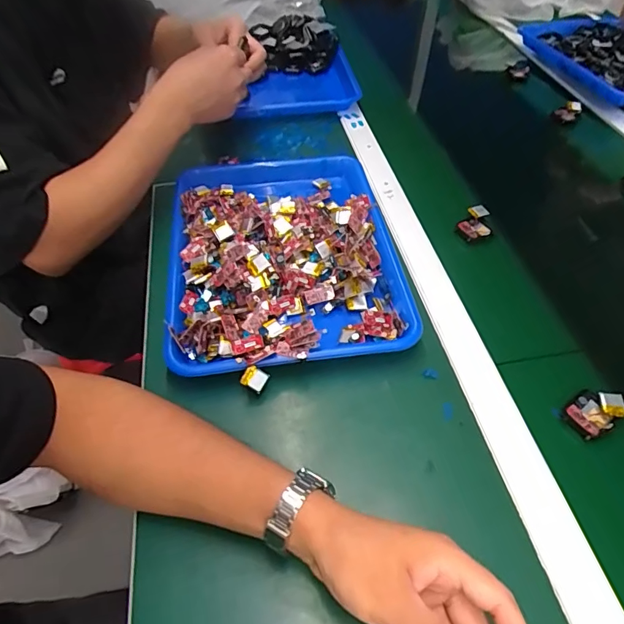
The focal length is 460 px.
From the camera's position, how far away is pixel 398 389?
44.0 centimetres

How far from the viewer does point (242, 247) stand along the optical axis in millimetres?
487

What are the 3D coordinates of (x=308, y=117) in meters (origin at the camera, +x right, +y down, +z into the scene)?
(-0.006, -0.310, 0.740)

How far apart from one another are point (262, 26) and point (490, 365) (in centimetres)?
74.3

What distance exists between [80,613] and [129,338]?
0.397m

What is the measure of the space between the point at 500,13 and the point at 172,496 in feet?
3.929

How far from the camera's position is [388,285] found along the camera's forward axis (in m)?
0.507

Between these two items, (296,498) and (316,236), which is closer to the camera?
(296,498)

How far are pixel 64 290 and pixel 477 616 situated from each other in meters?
0.639

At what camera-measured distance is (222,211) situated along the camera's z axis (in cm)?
57.9

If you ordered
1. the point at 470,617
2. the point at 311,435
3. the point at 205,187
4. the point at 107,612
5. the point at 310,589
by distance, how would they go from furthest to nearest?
the point at 205,187 → the point at 107,612 → the point at 311,435 → the point at 310,589 → the point at 470,617

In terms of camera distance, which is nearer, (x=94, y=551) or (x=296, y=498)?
(x=296, y=498)

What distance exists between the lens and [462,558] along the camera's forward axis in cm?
28.5

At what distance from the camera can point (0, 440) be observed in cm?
35.3

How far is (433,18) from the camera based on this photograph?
4.202ft

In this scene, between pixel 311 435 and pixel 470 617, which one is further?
pixel 311 435

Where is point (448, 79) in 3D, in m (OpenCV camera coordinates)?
(0.436, -0.738, 1.474)

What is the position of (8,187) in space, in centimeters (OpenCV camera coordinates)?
(-31.2, -12.8, 47.9)

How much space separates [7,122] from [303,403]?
415 mm

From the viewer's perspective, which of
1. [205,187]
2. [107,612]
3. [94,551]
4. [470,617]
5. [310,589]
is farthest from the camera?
[94,551]

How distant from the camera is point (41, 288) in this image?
665 millimetres

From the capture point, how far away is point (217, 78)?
52.3cm

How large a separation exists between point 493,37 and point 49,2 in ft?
2.945
